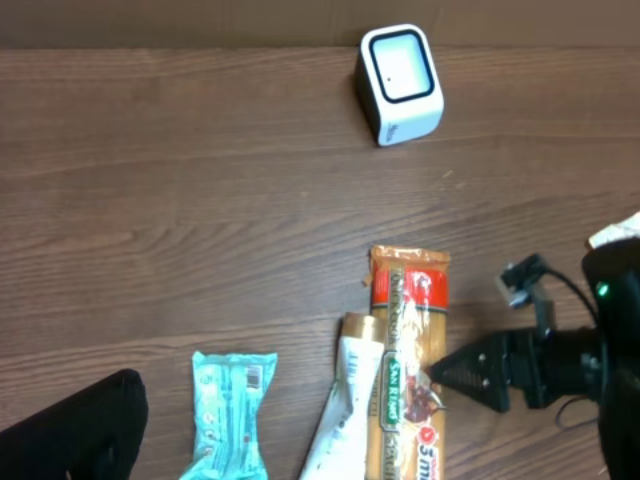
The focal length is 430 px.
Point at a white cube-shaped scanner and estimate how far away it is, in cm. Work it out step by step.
Pixel: (398, 86)
Endpoints: (381, 28), (412, 138)
Size in pixels = √((412 − 381)² + (138 − 28)²) = 114 px
Real size ≈ 14.0 cm
Depth = focal length × real size / size in pixels = 430 × 14.0 / 114 = 52.8 cm
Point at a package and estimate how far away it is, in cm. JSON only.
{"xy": [410, 268], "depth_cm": 50.8}
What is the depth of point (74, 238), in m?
0.479
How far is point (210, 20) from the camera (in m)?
0.555
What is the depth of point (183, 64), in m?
0.569
